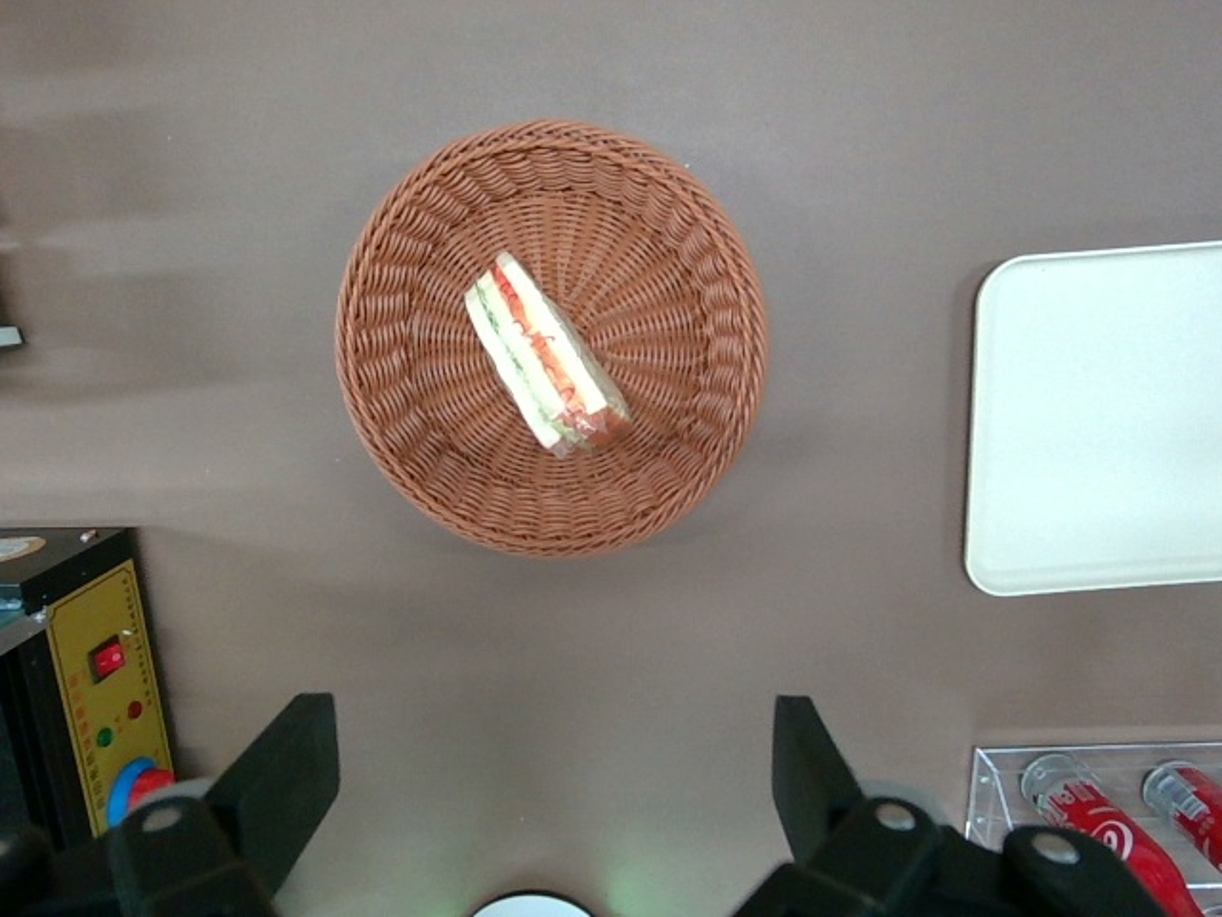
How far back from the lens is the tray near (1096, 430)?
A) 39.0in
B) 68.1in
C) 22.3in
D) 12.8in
C) 22.3in

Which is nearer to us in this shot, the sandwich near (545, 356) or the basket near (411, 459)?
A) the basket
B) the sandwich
B) the sandwich

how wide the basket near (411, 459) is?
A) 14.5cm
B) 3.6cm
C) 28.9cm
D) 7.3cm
C) 28.9cm

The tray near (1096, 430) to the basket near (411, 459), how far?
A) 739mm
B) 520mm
B) 520mm

